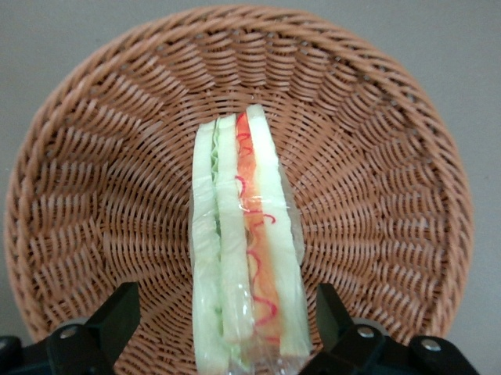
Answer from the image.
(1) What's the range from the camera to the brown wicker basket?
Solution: Roughly 22.6 cm
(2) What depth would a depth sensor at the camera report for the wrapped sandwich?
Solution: Roughly 12.5 cm
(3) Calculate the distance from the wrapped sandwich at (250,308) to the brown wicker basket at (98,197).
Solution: Roughly 15.9 cm
